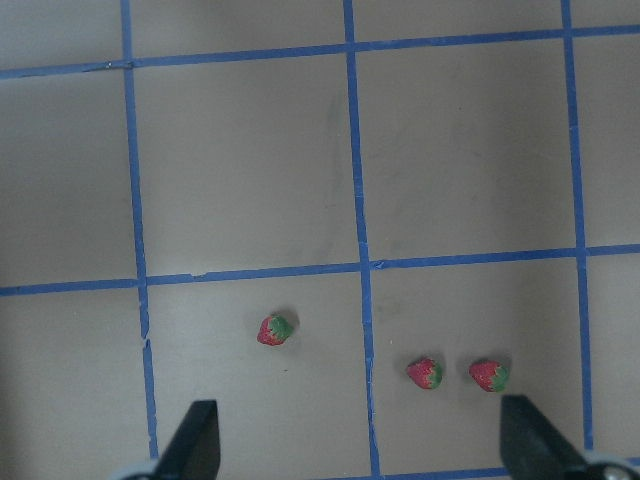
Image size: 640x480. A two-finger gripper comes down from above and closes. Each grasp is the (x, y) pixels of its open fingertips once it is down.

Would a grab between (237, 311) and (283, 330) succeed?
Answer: No

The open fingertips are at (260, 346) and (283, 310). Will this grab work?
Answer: Yes

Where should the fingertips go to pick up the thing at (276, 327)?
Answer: [[253, 319], [299, 339]]

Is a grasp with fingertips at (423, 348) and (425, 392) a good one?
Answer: Yes

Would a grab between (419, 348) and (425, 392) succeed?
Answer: Yes

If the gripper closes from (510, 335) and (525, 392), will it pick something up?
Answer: No

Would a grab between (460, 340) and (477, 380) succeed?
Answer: No

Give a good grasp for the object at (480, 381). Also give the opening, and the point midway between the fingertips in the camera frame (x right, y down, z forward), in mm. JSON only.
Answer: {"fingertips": [[465, 354], [507, 388]], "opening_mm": 59, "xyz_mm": [178, 140, 499]}

